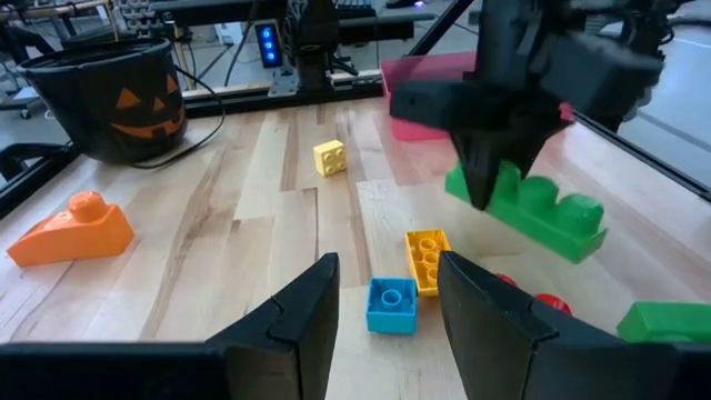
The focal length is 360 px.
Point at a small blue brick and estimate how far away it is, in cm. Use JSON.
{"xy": [391, 310], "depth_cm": 23.4}
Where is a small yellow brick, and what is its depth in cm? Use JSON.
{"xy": [329, 151], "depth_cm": 41.5}
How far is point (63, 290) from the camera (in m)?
0.300
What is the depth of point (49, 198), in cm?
42.9
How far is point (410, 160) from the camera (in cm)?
44.1
